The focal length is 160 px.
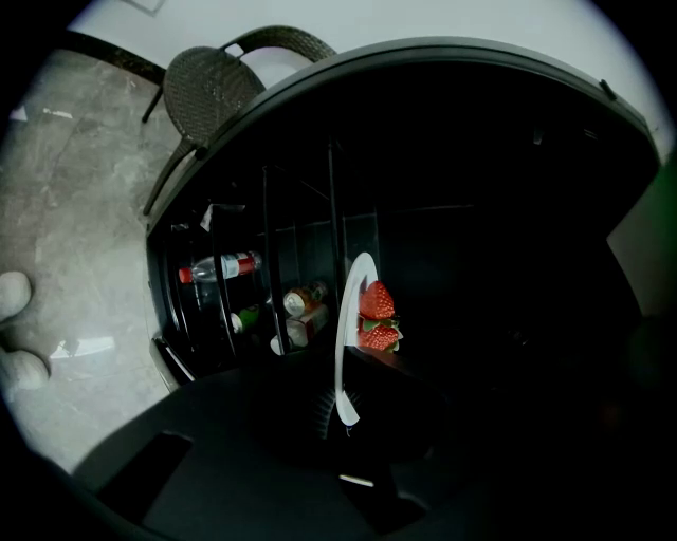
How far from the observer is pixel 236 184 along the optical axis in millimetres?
168

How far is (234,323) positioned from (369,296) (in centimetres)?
40.8

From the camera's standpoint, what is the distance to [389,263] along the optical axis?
332 mm

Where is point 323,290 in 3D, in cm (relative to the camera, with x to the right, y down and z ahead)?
(-4.2, 5.2, 39.6)

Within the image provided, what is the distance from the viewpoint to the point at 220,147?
0.10 m

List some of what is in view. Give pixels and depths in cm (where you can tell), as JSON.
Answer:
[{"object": "fridge", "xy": [476, 211], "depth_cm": 25.8}, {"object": "plate", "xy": [344, 338]}]

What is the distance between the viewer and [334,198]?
0.12 metres

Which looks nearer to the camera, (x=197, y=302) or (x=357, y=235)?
(x=357, y=235)

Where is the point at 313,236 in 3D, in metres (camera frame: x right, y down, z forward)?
(-0.066, -0.085, 0.397)

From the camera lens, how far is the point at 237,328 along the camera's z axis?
1.211 ft

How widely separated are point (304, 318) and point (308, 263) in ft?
0.47

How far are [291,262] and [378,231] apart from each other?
0.787ft

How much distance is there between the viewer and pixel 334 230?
12.3 cm

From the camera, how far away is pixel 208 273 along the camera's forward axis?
13.33 inches

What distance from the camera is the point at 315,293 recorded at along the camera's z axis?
0.38m

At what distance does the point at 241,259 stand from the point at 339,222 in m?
0.38

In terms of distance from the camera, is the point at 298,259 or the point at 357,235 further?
the point at 298,259
